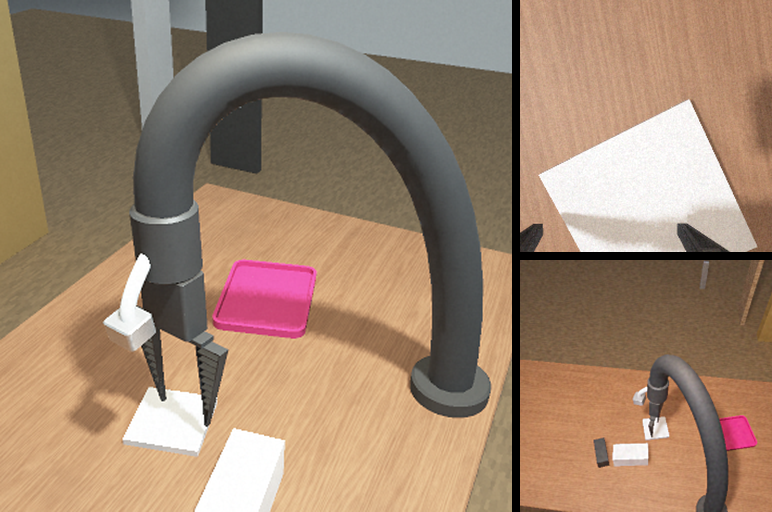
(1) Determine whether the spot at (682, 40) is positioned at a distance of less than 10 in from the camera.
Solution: Yes
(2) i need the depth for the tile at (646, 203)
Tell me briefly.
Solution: 5.9 in.
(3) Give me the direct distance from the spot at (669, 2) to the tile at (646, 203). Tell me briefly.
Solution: Approximately 3.8 in.
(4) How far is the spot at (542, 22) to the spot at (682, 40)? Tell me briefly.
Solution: It comes to 2.7 in.
